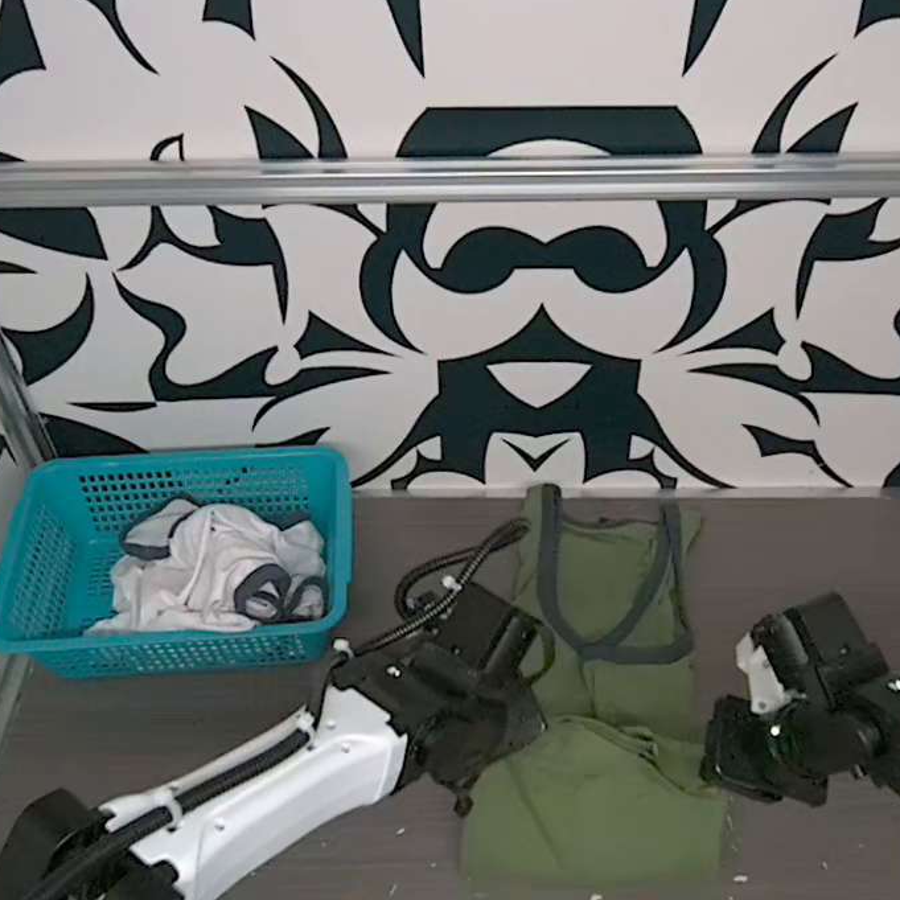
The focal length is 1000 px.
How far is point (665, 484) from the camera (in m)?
1.28
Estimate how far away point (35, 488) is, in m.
1.11
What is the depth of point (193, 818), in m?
0.49
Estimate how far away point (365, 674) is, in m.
0.63
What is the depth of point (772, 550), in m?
1.22
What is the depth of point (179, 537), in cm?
103.3
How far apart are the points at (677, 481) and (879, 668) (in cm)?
63.5
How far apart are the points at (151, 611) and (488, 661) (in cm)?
45.4
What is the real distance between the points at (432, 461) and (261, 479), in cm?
21.9
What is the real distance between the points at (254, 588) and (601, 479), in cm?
49.1
